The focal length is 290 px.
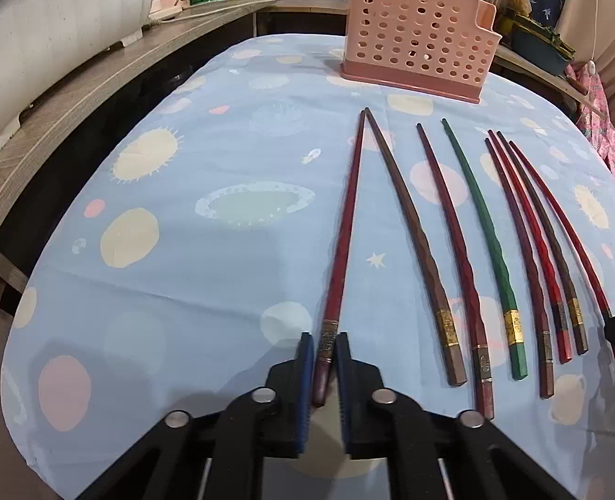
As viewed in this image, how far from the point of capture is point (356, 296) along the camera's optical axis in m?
0.141

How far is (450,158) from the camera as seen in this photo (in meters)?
0.208

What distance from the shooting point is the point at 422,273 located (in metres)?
0.148

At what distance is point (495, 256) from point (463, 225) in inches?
1.18

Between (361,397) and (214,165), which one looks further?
(214,165)

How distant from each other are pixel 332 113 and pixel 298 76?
0.330ft

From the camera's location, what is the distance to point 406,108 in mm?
251

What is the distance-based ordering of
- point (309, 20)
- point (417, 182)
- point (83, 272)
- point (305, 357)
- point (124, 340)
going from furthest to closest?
1. point (309, 20)
2. point (417, 182)
3. point (83, 272)
4. point (124, 340)
5. point (305, 357)

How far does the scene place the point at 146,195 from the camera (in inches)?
7.13

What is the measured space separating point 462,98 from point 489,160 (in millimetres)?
136

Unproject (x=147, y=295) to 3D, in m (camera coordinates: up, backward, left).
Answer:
(-0.024, -0.139, 0.089)

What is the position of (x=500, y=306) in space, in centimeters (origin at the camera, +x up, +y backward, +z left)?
(-3.1, -13.5, -11.1)

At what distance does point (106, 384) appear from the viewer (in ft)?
0.359

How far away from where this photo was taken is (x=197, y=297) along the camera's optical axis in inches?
5.49

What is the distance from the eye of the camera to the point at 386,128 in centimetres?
22.7

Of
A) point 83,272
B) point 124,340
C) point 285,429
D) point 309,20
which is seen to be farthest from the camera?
point 309,20

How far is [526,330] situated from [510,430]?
6.0cm

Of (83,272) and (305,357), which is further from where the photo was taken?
(83,272)

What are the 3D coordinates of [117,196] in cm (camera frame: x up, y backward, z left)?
(4.3, -18.2, 14.7)

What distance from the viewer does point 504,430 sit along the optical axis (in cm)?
9.6

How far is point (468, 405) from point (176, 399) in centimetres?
14.0

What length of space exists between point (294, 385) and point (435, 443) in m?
0.048

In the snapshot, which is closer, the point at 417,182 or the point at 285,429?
the point at 285,429
